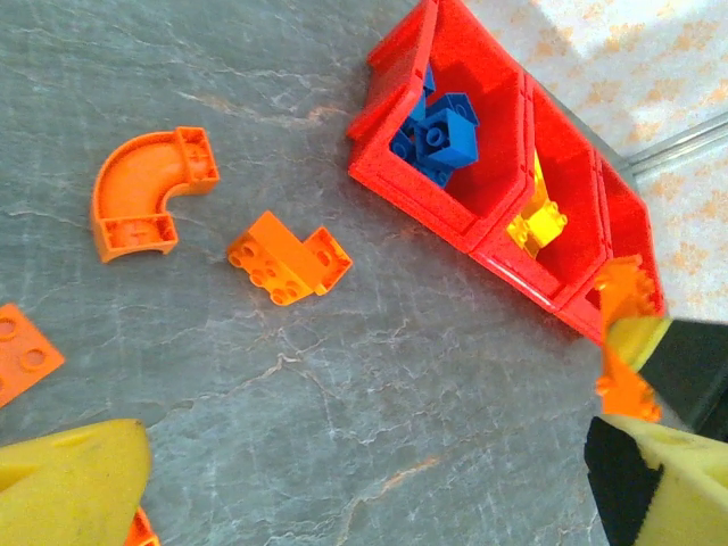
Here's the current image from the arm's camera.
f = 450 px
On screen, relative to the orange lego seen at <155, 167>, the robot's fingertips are lower.
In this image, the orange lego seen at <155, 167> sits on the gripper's left.
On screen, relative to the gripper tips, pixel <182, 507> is lower.
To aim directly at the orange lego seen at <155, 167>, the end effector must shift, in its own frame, up.
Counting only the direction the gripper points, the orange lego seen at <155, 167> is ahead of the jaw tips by 6.2 inches.
